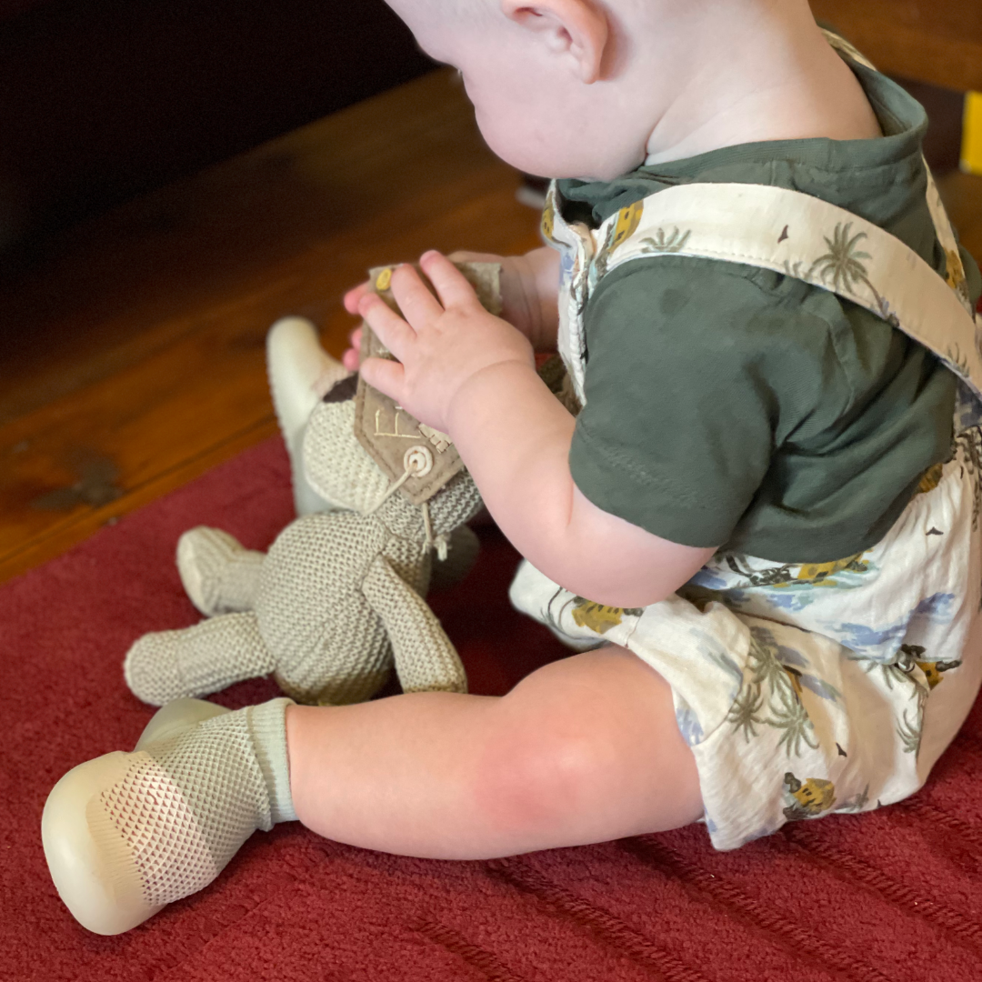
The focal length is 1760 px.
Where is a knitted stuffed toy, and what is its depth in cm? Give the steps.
Pixel: (330, 547)
Endpoints: (204, 695), (477, 265)
Apparent size = √((477 − 204)² + (695 − 265)²) = 509 px
True size ≈ 24.3 cm
Distance from the camera = focal length × true size ÷ apparent size = 1760 × 24.3 ÷ 509 = 84.0 cm
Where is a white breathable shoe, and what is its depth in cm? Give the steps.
Pixel: (95, 835)
Endpoints: (75, 917), (169, 703)
Apparent size = √((169 − 75)² + (917 − 703)²) = 234 px
True size ≈ 9.9 cm
Distance from the camera = focal length × true size ÷ apparent size = 1760 × 9.9 ÷ 234 = 74.5 cm
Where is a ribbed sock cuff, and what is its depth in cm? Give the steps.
Pixel: (273, 756)
Endpoints: (266, 702), (283, 821)
Apparent size = √((283 − 266)² + (821 − 702)²) = 120 px
True size ≈ 5.4 cm
Distance from the camera = focal length × true size ÷ apparent size = 1760 × 5.4 ÷ 120 = 79.2 cm
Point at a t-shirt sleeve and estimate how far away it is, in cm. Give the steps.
Pixel: (691, 392)
Endpoints: (642, 527), (738, 266)
Apparent size = √((738 − 642)² + (527 − 266)²) = 278 px
True size ≈ 10.8 cm
Distance from the camera = focal length × true size ÷ apparent size = 1760 × 10.8 ÷ 278 = 68.4 cm
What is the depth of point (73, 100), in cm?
103.3
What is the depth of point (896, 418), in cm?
72.1
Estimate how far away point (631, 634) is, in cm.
77.0
